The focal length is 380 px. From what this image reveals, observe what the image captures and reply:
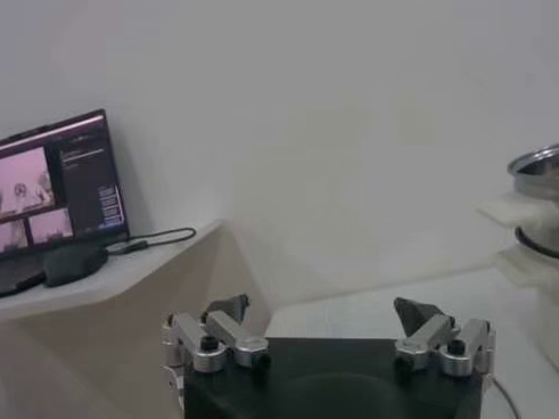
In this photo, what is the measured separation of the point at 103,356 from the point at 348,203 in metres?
0.664

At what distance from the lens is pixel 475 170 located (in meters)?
0.624

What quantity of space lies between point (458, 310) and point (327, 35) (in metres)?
0.502

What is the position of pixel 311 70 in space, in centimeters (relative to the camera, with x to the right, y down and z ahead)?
(5.7, -24.8, 66.6)

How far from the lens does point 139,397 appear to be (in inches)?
34.51

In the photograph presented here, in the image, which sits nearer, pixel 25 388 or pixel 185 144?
pixel 185 144

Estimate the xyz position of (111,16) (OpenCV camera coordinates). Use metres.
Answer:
(-0.325, -0.373, 0.747)

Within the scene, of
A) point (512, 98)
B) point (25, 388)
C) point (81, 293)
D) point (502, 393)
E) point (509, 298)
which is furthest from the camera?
point (25, 388)

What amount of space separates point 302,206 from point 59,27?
604 millimetres

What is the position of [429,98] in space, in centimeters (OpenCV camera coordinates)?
(25.8, -19.0, 62.4)

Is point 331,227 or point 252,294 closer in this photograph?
point 331,227

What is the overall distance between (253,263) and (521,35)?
61.6cm

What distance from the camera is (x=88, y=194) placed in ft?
2.554

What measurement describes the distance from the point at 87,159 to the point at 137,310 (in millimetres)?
332

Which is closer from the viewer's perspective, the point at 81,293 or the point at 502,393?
the point at 502,393

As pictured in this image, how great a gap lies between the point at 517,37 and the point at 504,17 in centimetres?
3.7

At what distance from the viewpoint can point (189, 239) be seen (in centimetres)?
58.7

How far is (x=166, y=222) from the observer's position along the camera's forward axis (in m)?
0.788

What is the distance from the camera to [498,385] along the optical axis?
1.246 feet

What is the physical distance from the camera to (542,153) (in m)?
0.420

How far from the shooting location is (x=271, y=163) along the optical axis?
2.338 feet

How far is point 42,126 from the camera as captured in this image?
2.625 feet

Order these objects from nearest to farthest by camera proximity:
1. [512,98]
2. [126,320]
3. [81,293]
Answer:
[81,293] → [512,98] → [126,320]
